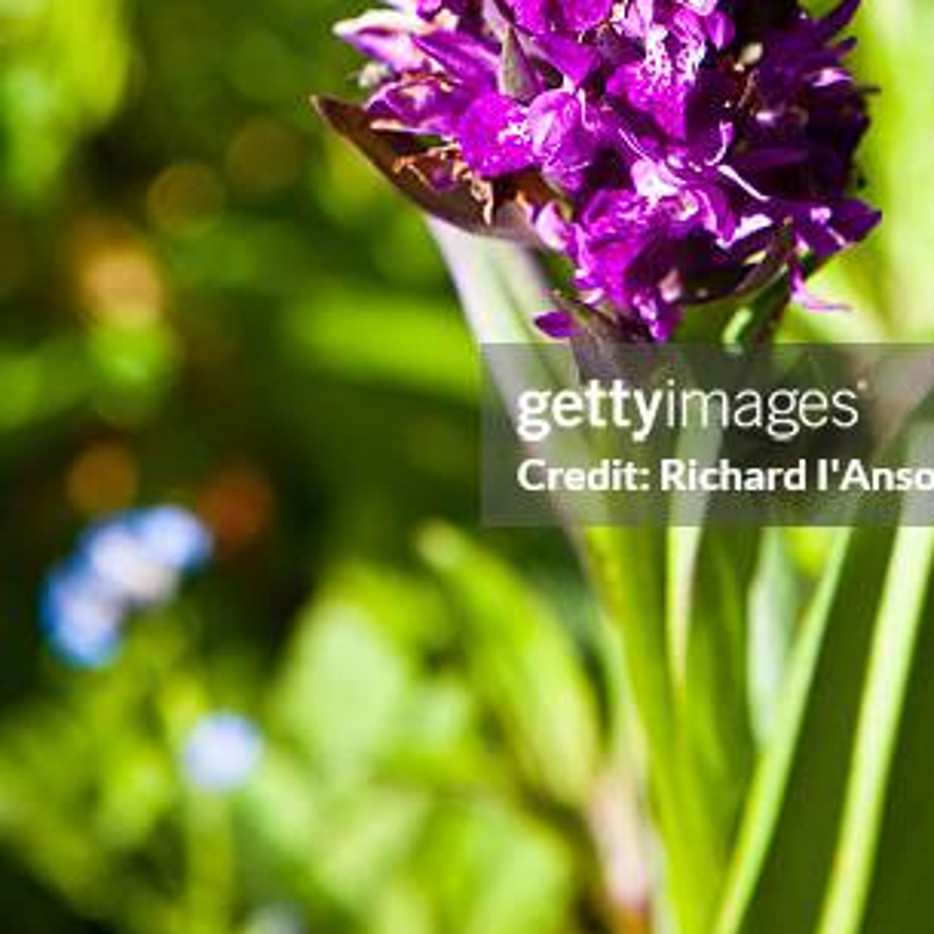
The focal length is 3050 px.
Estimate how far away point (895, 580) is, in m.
0.198
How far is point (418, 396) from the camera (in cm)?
30.4
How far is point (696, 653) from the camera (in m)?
0.206
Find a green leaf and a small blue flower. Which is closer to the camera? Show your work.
Green leaf: pixel (522, 666), depth ≈ 25.1 cm
Small blue flower: pixel (117, 577), depth ≈ 28.8 cm
Compare the depths: 25.1 < 28.8
Closer to the camera: green leaf
